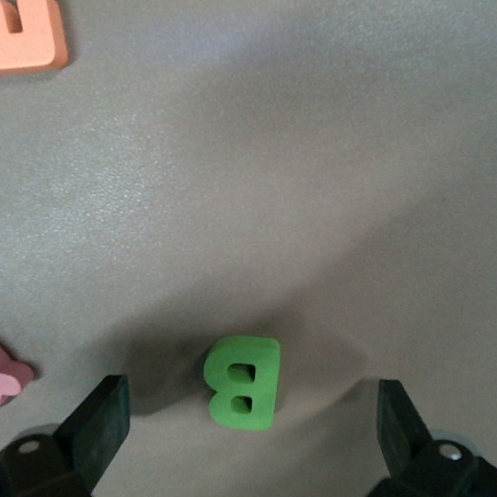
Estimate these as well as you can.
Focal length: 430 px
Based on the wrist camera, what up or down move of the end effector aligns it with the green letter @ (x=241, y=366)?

2.0 cm up

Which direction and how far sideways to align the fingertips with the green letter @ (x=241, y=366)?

0.3 cm to the left

